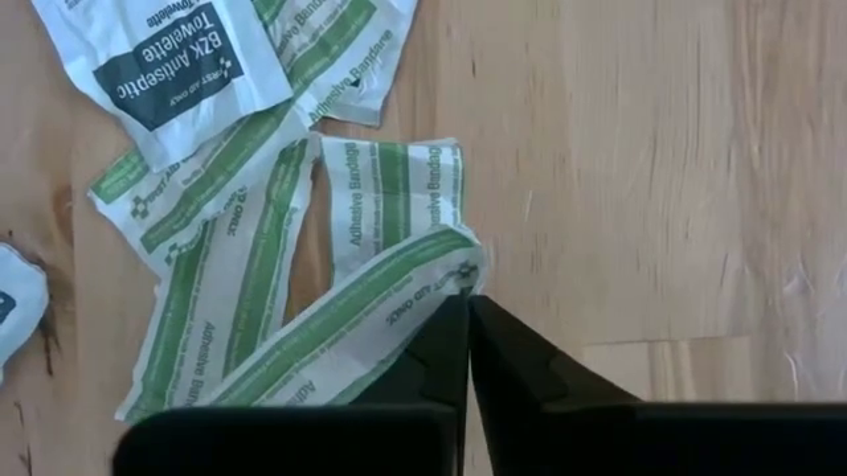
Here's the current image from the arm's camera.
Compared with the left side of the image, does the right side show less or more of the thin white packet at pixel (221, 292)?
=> Less.
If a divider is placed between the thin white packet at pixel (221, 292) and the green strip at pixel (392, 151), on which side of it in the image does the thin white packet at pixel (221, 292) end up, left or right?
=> Left.
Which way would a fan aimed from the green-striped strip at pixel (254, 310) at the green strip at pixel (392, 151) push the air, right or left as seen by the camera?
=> Right.
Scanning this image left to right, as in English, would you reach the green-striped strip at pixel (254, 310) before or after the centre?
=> Before.
